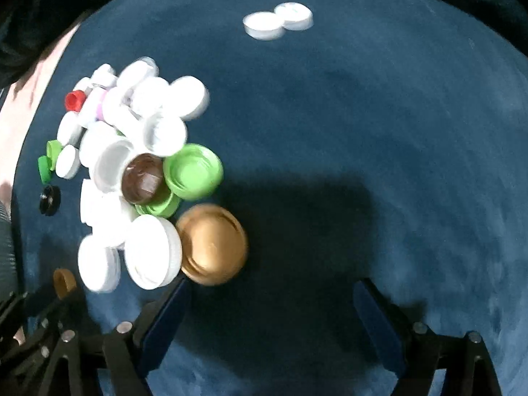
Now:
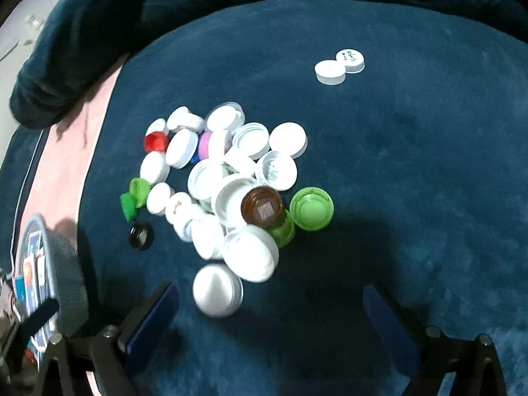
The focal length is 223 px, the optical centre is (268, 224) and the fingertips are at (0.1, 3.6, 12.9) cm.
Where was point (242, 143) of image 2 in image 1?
[134, 102]
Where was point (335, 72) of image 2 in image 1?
[270, 25]
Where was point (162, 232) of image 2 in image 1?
[66, 196]
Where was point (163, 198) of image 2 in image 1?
[69, 161]
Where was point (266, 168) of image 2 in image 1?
[150, 131]
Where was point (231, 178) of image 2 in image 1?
[111, 143]
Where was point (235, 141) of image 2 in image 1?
[131, 99]
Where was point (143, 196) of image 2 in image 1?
[54, 159]
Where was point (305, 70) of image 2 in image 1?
[237, 23]
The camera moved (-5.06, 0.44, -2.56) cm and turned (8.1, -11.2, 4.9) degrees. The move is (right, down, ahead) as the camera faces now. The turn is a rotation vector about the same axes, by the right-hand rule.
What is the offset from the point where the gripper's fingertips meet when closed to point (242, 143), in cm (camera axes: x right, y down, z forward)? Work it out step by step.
Same point in image 1: (134, 102)
Lens distortion: too large to triangulate
Depth ~ 17.3 cm
Right of the camera ~ -2.2 cm
Down from the camera ~ -6.6 cm
From the fingertips = (right, down, depth) - fingertips = (-2.2, -6.6, 17.3) - (0.1, 3.6, 12.9) = (-2.3, -10.2, 4.4) cm
Between the fingers? no
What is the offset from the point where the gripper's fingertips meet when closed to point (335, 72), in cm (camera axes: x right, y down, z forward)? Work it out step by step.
Same point in image 1: (270, 25)
Lens distortion: too large to triangulate
Depth ~ 16.5 cm
Right of the camera ~ 6.2 cm
Down from the camera ~ -14.2 cm
From the fingertips = (right, down, depth) - fingertips = (6.2, -14.2, 16.5) - (0.1, 3.6, 12.9) = (6.1, -17.8, 3.6) cm
Between the fingers? no
